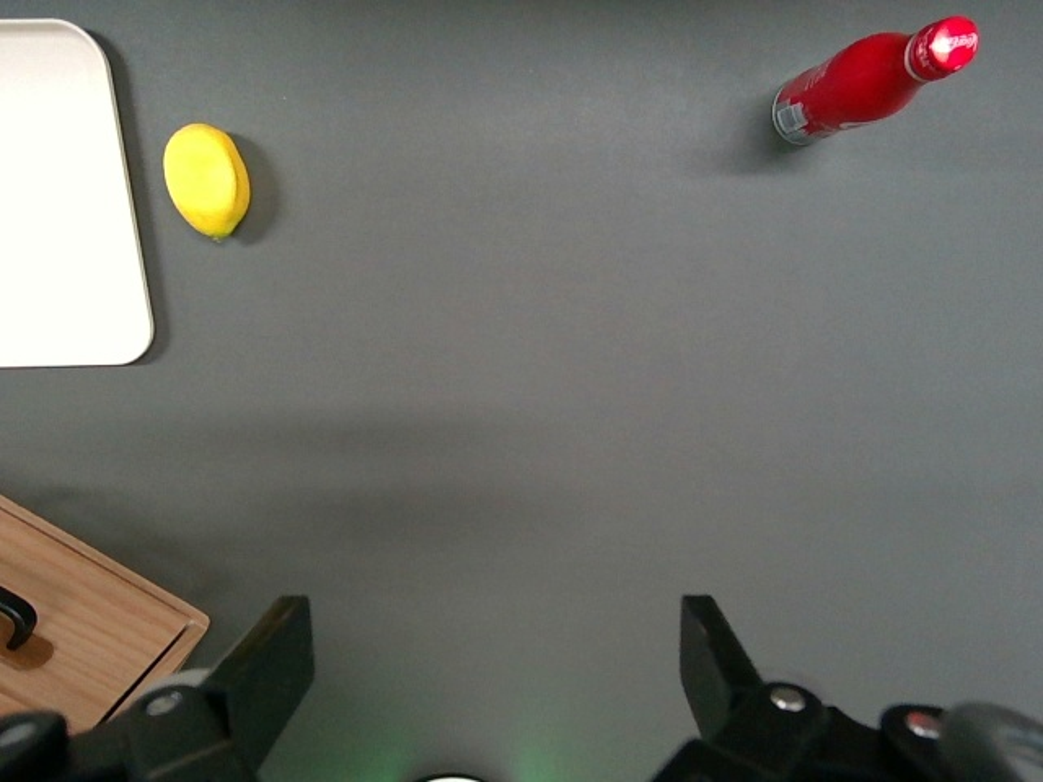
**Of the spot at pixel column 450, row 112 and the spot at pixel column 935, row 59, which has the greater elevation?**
spot at pixel column 935, row 59

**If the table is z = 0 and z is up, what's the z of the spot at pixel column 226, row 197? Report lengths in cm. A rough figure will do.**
4

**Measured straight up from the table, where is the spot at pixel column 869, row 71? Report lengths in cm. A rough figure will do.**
14

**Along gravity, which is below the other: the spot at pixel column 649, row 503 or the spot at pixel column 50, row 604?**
spot at pixel column 649, row 503

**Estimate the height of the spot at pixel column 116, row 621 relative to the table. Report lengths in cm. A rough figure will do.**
6

